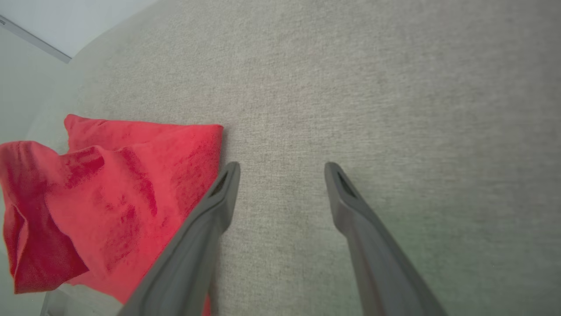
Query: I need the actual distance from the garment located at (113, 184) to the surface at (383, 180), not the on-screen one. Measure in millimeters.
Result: 205
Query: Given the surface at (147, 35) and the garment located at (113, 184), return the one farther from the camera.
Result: surface at (147, 35)
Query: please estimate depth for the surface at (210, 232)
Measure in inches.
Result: 2.9
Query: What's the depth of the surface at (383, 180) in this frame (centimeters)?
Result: 11.9
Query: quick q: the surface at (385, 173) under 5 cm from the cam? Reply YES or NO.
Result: NO.
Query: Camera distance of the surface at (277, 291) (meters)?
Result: 0.129
